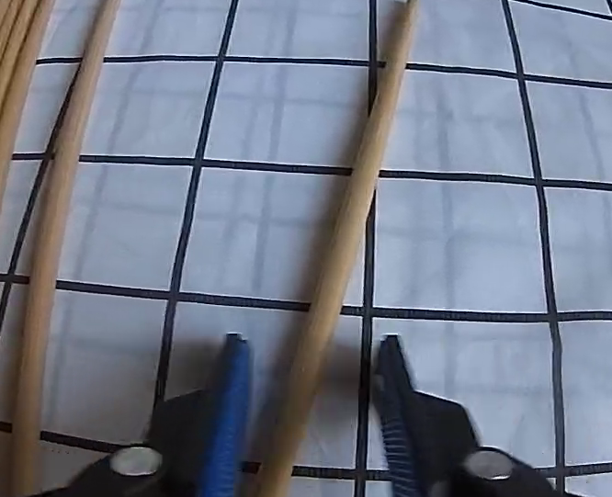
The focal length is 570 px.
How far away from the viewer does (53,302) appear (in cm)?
13.3

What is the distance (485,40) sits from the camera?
16.8cm

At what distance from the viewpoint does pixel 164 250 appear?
0.139 m

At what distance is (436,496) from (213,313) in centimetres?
7.4

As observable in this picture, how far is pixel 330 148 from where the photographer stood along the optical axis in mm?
151

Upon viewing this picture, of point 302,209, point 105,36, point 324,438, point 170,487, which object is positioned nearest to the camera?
point 170,487

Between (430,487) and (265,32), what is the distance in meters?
0.145

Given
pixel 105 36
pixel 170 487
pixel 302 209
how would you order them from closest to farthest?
pixel 170 487 < pixel 302 209 < pixel 105 36

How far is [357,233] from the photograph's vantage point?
13.8cm

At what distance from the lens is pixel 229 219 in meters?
0.143

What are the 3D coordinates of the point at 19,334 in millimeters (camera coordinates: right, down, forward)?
(-73, 22, 129)

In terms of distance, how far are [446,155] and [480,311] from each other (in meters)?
0.045

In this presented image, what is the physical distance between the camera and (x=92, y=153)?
15.2cm

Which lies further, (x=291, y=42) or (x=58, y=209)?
(x=291, y=42)

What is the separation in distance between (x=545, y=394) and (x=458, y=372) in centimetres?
2.2

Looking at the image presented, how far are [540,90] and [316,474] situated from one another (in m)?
0.128

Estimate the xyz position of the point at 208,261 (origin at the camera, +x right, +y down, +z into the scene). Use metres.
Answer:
(-0.024, 0.003, 0.138)

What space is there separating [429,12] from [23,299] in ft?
0.502

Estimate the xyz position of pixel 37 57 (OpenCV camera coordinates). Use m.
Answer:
(-0.092, -0.064, 0.169)

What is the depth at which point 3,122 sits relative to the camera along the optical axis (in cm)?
15.2

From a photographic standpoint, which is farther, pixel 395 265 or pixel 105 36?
pixel 105 36

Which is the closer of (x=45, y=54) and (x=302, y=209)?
(x=302, y=209)

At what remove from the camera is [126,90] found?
0.162 metres
